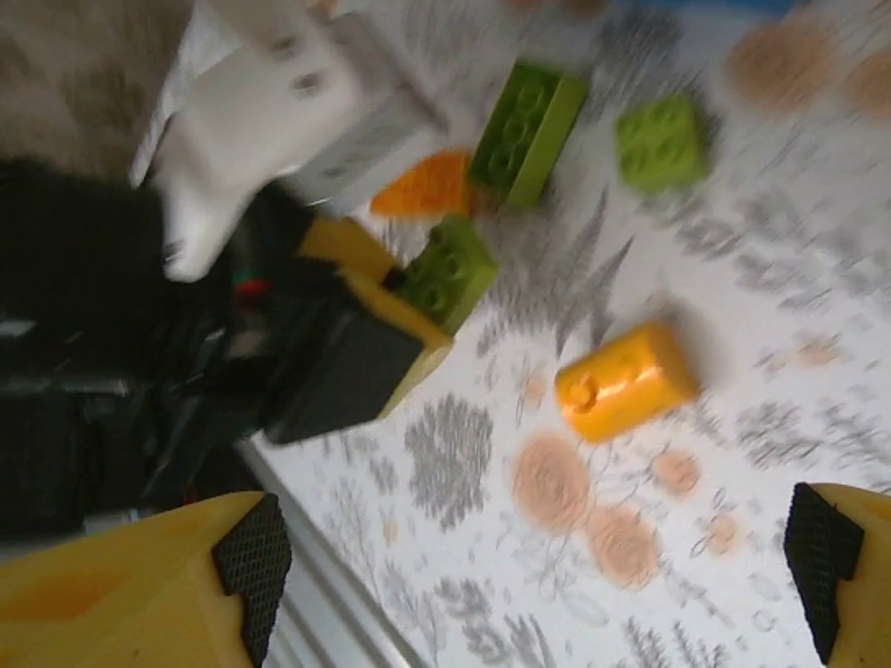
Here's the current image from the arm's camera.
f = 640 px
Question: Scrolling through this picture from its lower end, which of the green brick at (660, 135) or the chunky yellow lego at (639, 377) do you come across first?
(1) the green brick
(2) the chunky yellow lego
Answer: 2

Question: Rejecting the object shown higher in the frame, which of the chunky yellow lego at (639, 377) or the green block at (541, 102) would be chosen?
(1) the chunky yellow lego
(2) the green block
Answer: 1

